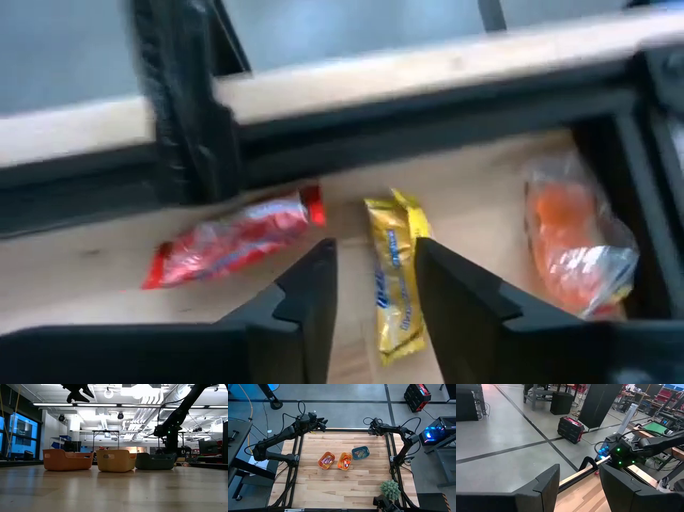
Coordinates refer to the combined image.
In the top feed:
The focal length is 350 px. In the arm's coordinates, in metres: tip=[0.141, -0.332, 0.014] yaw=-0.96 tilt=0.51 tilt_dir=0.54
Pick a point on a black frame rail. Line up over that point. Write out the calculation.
Black frame rail: pixel (183, 117)
Where the gripper would land: (375, 250)
Gap right in the image ≈ -0.057 m
Gap up in the image ≈ 0.036 m
Image right, in the arm's axes = (cos(yaw), sin(yaw)) = (cos(-0.96), sin(-0.96)) = (0.574, -0.819)
Image up, in the arm's axes = (-sin(yaw), cos(yaw)) = (0.819, 0.574)
Move = gap right × image right + gap up × image up = -0.057 × (0.574, -0.819) + 0.036 × (0.819, 0.574) = (-0.003, 0.067) m
Goal = tip + move = (0.141, -0.332) + (-0.003, 0.067) = (0.138, -0.265) m
Length of the move = √((-0.003)² + 0.067²) = 0.067 m
Lined up before the move (within 0.02 m)? 0.067 ≥ 0.02, so no
